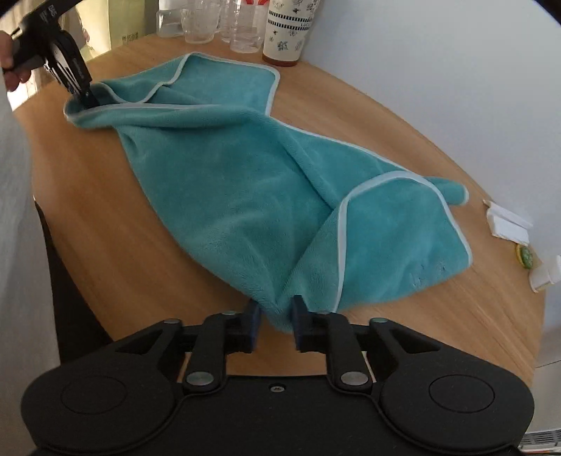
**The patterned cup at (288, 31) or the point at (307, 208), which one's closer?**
The point at (307, 208).

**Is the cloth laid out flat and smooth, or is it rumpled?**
It is rumpled, with folds across it and some of its edges turned over.

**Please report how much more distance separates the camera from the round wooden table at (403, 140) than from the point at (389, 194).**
~0.098 metres.

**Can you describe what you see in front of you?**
My black gripper is pinching the near edge of a teal cloth with pale trim on a wooden table, while another black gripper holds the cloth at the upper left, near some clear cups and a patterned container.

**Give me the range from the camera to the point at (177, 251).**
~0.213 metres.

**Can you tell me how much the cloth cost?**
No, I can't tell what the cloth cost from this picture.

